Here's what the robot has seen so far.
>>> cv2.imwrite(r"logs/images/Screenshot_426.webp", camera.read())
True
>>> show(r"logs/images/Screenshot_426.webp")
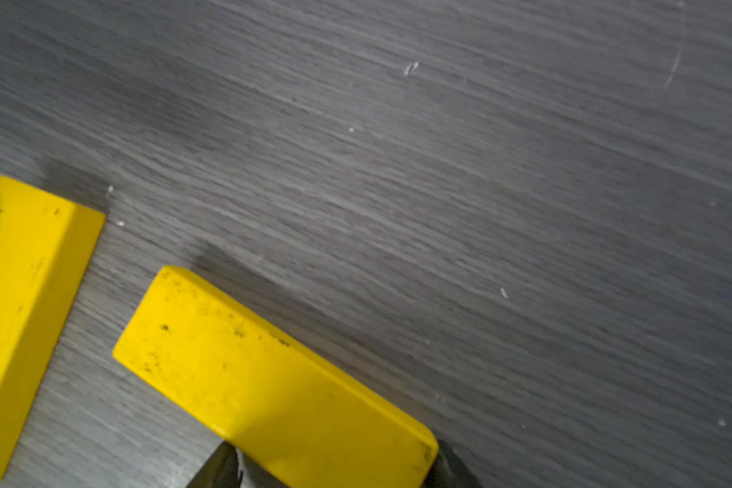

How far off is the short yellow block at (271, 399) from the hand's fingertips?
2.7 centimetres
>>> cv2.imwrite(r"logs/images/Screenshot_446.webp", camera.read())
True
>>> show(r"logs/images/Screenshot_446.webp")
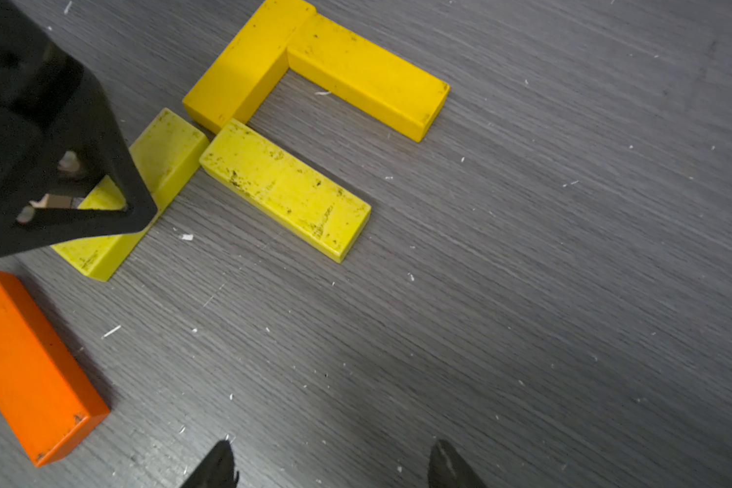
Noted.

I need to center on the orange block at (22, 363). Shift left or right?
left
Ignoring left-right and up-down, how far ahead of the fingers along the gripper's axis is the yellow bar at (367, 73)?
14.5 centimetres
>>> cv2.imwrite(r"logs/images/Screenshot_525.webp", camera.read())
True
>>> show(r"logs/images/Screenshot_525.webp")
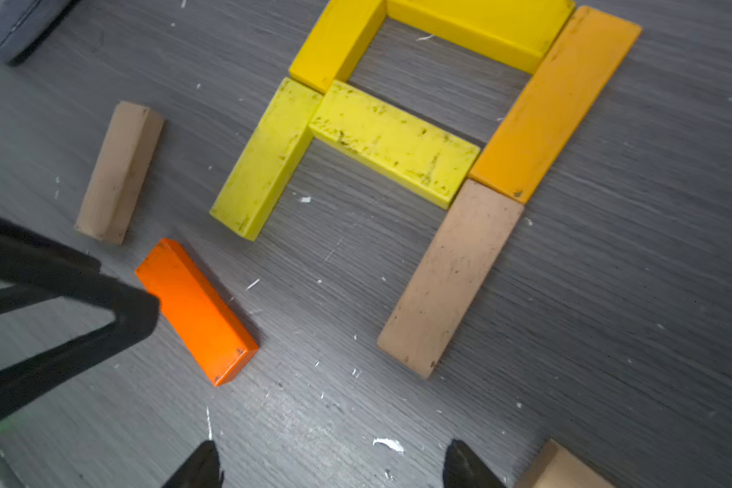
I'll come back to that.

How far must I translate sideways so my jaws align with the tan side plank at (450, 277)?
right: 5.1 centimetres
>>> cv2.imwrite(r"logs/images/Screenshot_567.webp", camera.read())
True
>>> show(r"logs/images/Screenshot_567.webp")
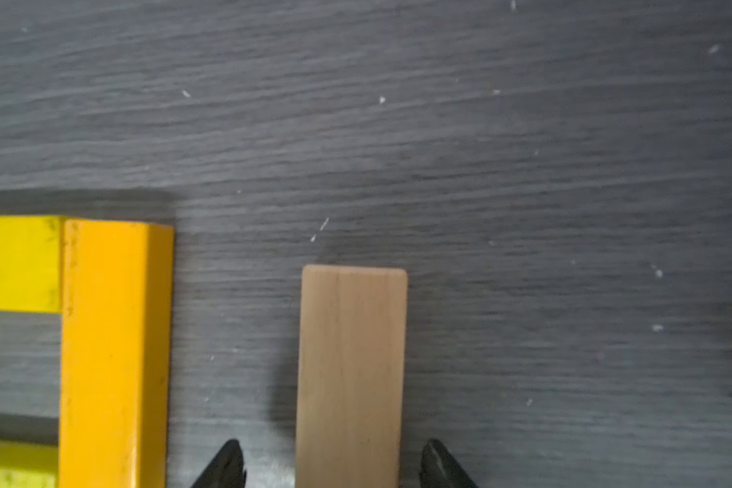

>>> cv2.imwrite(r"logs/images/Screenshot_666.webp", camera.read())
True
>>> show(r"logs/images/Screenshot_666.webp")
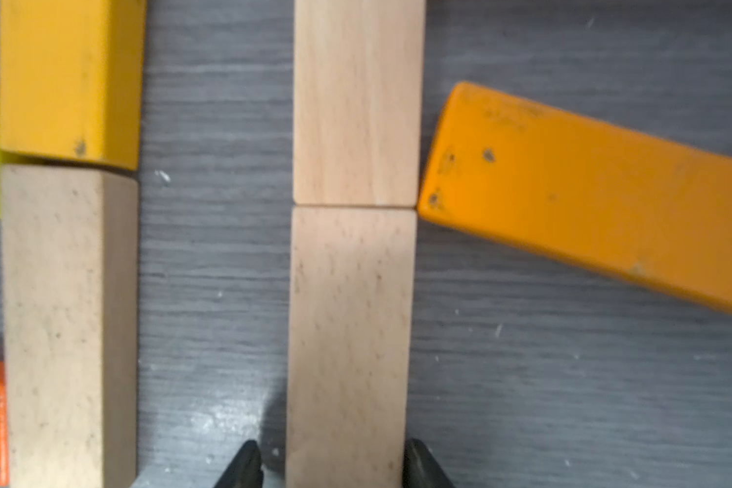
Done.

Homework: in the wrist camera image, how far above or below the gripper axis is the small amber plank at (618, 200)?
up: 6.8 centimetres
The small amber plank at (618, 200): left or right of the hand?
right
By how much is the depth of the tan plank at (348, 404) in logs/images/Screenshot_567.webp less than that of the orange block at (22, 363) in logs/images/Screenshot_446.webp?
5.9 centimetres
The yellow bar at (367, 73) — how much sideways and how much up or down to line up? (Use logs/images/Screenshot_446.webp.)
right: 1.3 centimetres and up: 9.6 centimetres
